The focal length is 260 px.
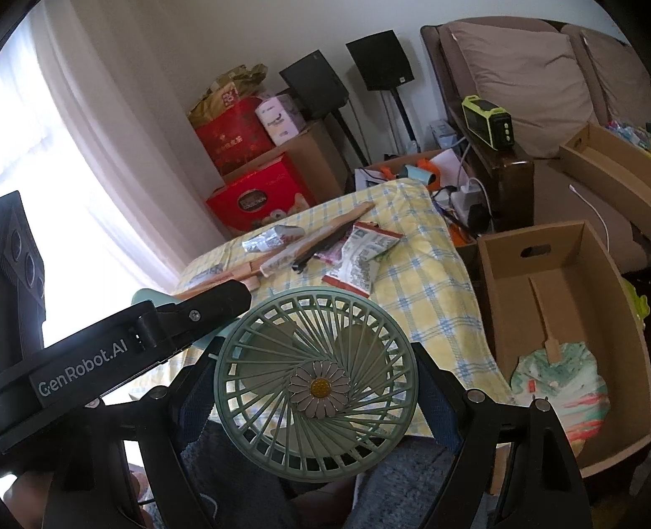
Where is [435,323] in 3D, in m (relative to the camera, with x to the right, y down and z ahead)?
(0.103, 0.054, 0.220)

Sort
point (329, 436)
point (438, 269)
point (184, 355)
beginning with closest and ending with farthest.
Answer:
point (329, 436)
point (438, 269)
point (184, 355)

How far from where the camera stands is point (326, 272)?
328 millimetres

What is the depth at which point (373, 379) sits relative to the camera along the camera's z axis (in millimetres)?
100

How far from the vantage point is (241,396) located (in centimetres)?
9.3

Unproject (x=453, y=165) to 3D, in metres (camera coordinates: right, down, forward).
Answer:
(0.399, -0.310, 0.690)

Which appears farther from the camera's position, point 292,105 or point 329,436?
point 292,105

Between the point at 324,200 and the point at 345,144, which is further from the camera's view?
the point at 345,144

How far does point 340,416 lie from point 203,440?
236 mm

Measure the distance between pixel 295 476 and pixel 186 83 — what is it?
118.2 centimetres

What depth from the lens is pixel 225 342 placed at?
9.5cm

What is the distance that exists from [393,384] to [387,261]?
0.734 ft

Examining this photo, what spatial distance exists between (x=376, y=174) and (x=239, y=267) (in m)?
0.576

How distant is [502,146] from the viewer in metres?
0.392

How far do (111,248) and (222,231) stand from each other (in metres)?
0.388

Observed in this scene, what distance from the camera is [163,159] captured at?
1.980 feet

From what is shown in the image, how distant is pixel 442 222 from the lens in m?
0.327

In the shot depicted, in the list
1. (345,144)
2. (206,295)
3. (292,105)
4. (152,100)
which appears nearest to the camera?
(206,295)

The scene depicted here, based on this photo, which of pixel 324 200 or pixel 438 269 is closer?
pixel 438 269

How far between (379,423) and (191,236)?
774mm

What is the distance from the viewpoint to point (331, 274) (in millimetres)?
321

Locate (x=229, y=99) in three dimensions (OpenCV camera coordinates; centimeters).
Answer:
(-31.3, -54.8, 67.9)

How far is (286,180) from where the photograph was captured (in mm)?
755
